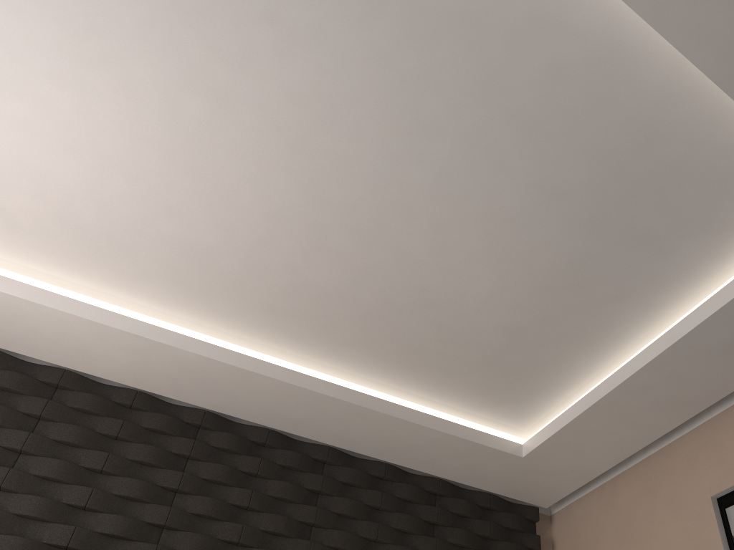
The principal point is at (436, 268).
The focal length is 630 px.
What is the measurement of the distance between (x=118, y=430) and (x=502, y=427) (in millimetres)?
2284

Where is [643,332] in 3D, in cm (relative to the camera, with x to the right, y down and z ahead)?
(109, 34, 333)

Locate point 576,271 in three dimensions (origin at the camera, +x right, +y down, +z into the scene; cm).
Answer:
(68, 1, 303)

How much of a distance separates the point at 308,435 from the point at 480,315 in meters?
1.47

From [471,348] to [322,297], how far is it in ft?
2.86

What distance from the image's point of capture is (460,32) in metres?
2.21

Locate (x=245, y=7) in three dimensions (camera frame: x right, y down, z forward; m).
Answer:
(-0.66, -0.91, 2.19)

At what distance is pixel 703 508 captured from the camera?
11.1 feet

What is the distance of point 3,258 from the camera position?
321cm

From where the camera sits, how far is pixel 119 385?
375cm

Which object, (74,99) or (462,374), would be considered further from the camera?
(462,374)

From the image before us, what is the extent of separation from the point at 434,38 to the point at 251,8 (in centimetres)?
64

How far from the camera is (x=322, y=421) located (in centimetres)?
384

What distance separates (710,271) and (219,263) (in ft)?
7.81

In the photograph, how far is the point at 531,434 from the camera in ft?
13.7

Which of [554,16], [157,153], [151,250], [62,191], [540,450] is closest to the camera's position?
[554,16]

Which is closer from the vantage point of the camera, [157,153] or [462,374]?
[157,153]

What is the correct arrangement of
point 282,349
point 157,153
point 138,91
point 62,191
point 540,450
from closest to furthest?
point 138,91 → point 157,153 → point 62,191 → point 282,349 → point 540,450

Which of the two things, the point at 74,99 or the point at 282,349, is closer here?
the point at 74,99

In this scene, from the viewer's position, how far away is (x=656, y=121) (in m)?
2.42

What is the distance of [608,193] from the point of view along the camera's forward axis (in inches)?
106

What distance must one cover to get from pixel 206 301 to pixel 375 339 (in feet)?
3.06

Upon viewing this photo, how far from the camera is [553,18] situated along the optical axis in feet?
7.07
